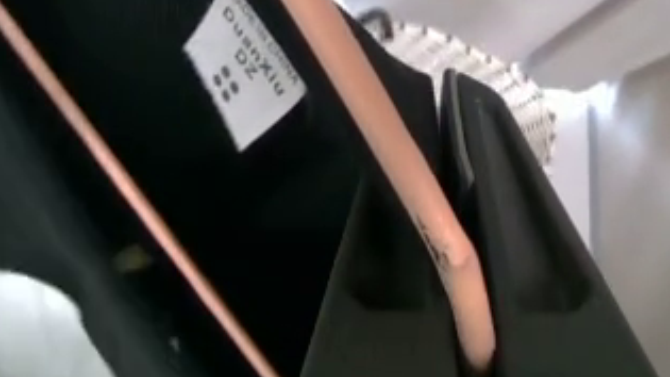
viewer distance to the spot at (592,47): 1200 mm
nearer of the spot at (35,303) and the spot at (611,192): the spot at (35,303)
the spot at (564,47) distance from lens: 1199 mm
